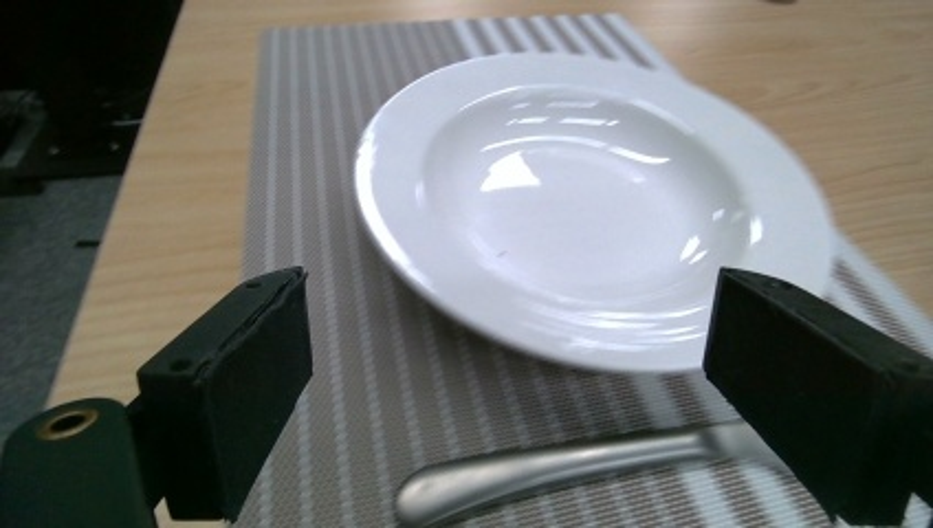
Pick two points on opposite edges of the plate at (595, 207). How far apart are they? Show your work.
True size ≈ 20.0 cm
Opposite edges: (356, 154), (828, 271)
Size in pixels = √((828 - 356)² + (271 - 154)²) = 486 px
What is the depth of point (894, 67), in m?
0.382
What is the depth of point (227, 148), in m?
0.270
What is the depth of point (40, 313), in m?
0.931
